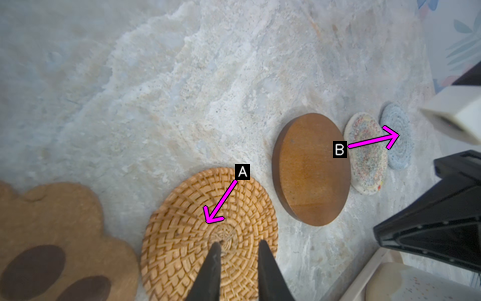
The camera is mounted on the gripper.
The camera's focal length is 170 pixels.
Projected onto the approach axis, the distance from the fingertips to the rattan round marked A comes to 3 cm.
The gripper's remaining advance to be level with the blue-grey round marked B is 19 cm.
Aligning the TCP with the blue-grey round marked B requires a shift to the right.
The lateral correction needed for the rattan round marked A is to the left.
